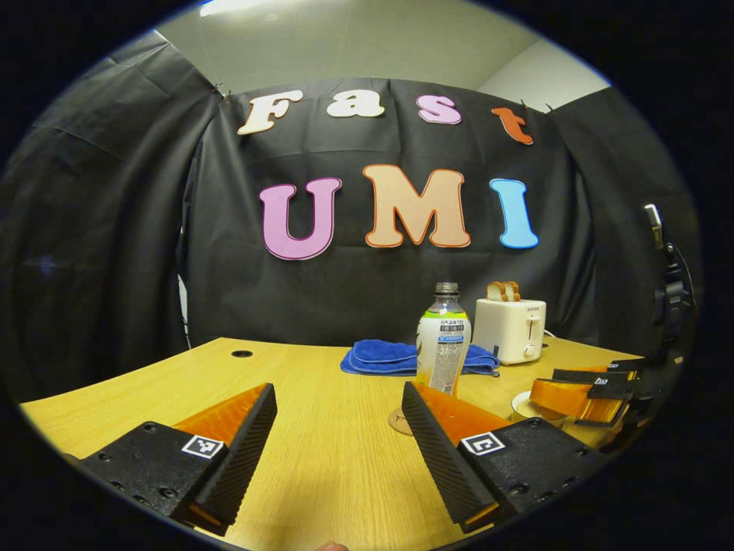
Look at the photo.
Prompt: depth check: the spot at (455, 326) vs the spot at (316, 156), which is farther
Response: the spot at (316, 156)

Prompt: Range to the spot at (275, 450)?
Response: around 172 millimetres

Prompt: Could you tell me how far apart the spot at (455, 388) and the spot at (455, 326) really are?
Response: around 92 millimetres

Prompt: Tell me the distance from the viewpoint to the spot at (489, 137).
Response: around 758 millimetres

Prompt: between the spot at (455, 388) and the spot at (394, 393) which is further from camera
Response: the spot at (394, 393)

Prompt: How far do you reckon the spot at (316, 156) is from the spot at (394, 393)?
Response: around 787 millimetres

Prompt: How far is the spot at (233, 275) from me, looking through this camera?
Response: around 653 millimetres

